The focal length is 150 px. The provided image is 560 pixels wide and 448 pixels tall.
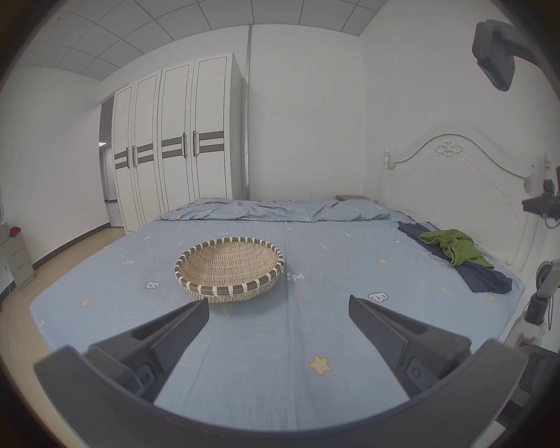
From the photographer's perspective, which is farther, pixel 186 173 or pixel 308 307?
pixel 186 173

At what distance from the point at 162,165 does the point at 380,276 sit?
186.4 cm

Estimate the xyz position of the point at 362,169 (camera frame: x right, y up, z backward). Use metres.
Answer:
(1.104, 0.736, -1.850)

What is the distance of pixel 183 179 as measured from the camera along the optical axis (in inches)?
51.76

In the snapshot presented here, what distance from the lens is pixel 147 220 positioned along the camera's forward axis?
1.430 m

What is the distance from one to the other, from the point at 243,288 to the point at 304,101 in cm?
210.2

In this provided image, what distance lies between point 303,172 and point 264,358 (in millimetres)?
1883

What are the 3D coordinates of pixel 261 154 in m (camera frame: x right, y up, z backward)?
(-0.228, 0.843, -1.760)

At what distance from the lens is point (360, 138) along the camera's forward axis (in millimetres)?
1718

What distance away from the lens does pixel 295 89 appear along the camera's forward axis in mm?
1508

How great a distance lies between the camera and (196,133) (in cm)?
118.5

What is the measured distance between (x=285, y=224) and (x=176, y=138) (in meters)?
1.351

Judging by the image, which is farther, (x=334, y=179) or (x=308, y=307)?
(x=334, y=179)

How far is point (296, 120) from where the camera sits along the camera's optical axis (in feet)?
5.385

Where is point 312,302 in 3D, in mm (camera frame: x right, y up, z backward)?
(75, -183, -332)

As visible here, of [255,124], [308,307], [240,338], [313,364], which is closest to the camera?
[313,364]

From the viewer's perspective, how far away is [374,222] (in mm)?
908

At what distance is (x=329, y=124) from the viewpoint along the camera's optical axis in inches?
65.44

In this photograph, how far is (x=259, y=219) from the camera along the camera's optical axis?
915mm

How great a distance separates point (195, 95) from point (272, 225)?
1.436 m

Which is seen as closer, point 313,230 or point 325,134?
point 313,230

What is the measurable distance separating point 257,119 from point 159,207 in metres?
1.515

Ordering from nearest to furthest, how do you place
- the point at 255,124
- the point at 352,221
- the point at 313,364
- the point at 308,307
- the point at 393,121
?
1. the point at 313,364
2. the point at 308,307
3. the point at 352,221
4. the point at 393,121
5. the point at 255,124
